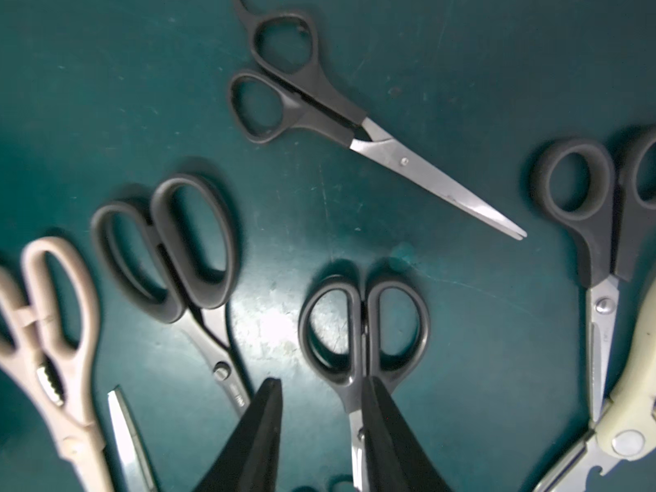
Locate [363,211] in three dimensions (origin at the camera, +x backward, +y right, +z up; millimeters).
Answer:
(-139, 17, 16)

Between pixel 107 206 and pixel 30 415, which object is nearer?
pixel 107 206

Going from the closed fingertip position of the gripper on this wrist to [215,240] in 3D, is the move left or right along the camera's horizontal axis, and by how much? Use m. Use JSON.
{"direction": "left", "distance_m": 0.053}

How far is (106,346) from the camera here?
0.154 m

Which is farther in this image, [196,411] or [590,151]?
[196,411]

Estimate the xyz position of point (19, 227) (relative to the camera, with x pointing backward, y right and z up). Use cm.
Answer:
(-13.8, -17.0, 0.9)

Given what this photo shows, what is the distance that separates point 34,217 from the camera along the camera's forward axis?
137mm

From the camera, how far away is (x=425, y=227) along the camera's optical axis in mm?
141

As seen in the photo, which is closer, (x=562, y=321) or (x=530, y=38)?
(x=530, y=38)

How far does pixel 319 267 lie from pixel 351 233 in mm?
24

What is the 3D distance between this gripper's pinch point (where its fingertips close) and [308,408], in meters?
0.080

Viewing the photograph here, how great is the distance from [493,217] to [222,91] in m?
0.142

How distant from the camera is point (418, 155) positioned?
0.134m

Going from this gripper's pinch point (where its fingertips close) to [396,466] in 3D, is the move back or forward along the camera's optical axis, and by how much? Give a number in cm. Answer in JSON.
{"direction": "back", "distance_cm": 3.3}

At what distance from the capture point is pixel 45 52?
0.396ft

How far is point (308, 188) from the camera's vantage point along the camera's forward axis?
13.6cm

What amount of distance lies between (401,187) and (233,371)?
13.0 cm

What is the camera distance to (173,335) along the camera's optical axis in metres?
0.153

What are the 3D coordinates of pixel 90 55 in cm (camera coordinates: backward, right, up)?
(-12.2, -11.3, 8.4)

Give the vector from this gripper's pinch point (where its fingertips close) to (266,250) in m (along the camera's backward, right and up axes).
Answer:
(-0.048, -0.026, 0.048)

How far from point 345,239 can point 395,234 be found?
0.025 meters

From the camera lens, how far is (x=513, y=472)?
17.4cm

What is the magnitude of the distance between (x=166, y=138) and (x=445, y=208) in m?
0.141

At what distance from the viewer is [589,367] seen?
156mm

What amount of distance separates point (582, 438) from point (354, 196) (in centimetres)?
17.9
